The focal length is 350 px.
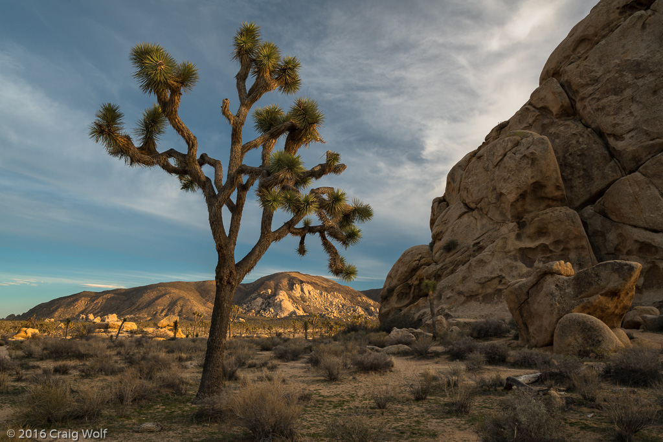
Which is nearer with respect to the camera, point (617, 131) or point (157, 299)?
point (617, 131)

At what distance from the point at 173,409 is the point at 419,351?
9.76m

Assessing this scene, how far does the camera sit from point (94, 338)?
2683cm

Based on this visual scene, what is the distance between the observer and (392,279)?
31828 millimetres

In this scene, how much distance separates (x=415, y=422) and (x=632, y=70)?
30505 mm

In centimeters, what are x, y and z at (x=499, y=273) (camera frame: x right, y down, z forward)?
(1185, 370, 2478)

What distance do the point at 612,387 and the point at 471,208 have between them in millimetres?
24317

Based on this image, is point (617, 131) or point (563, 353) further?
point (617, 131)

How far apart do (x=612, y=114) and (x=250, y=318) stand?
2744 inches

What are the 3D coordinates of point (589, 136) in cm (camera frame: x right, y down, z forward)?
(1962, -640, 2672)

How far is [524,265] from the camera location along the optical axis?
24.8 meters

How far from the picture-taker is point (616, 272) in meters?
12.3

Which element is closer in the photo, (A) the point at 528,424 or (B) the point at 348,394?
(A) the point at 528,424

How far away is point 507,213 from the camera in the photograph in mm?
26594

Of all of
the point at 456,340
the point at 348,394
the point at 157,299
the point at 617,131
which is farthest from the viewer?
the point at 157,299

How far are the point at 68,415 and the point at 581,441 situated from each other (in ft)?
25.6

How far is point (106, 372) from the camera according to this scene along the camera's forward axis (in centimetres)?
1124

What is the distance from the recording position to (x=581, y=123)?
27.8 metres

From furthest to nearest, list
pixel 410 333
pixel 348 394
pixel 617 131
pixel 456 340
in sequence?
pixel 617 131
pixel 410 333
pixel 456 340
pixel 348 394

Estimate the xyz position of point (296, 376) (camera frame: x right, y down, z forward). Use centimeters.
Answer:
(-108, 477, 1073)

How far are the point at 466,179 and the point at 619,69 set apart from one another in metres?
12.7

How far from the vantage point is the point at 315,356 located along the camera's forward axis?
12797mm

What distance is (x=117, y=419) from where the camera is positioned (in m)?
6.21
